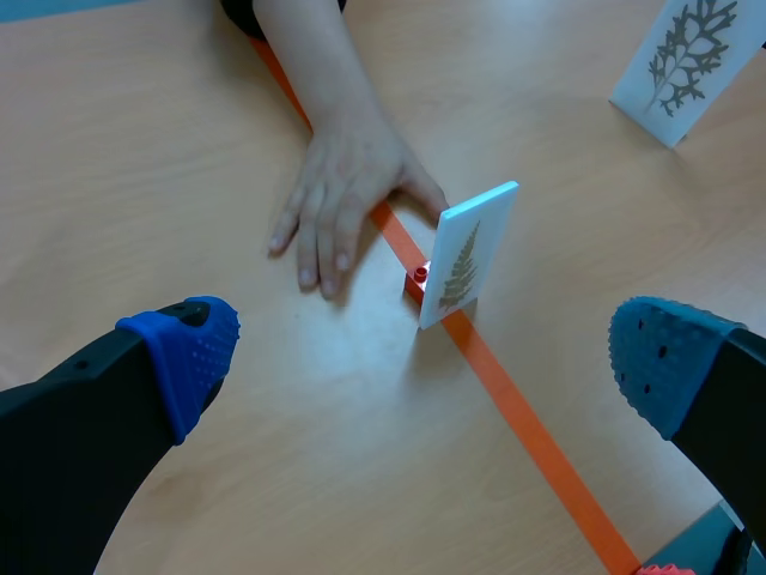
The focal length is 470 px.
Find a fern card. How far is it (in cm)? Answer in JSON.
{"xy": [700, 42], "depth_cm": 41.6}
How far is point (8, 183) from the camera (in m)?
0.376
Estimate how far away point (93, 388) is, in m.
0.071
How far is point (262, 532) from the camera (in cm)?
26.6
